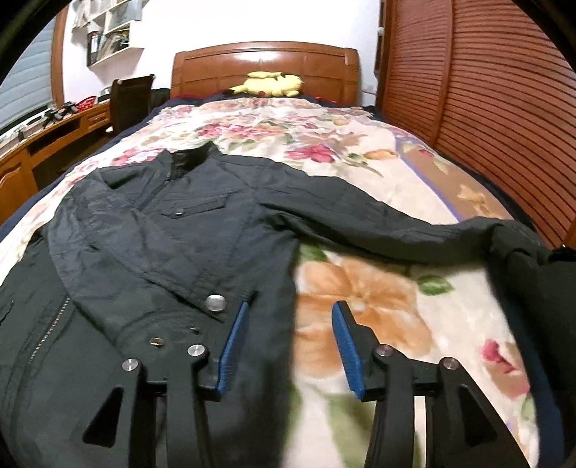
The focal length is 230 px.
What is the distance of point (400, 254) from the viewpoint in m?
0.242

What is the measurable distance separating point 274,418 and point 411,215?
327 millimetres

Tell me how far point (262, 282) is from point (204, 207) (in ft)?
0.534

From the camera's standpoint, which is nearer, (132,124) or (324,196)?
(324,196)

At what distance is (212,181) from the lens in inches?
14.88

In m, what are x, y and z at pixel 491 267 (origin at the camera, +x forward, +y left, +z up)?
(0.230, -0.279, -0.044)

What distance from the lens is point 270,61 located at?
148.2cm

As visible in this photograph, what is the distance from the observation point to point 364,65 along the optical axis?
1.498 m

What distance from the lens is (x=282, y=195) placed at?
0.308 meters

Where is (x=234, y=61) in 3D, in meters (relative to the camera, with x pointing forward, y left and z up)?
(1.465, 0.425, 1.370)

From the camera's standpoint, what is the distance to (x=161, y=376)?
2.37 inches

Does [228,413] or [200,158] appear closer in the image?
[228,413]

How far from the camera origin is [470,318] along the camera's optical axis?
18.2 cm

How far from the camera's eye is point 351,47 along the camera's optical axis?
1.421 meters

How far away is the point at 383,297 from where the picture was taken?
209 millimetres

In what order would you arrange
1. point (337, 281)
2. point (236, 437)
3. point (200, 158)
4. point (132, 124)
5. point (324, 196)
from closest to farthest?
1. point (236, 437)
2. point (337, 281)
3. point (324, 196)
4. point (200, 158)
5. point (132, 124)

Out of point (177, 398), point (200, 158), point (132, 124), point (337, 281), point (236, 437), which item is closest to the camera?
point (177, 398)

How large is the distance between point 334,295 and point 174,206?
0.891 feet

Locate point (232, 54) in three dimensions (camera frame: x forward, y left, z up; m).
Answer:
(1.430, 0.438, 1.433)

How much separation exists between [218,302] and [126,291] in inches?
3.74

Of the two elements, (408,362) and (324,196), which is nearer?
(408,362)

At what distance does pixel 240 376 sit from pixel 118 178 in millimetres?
476

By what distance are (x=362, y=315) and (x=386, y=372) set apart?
0.470 feet
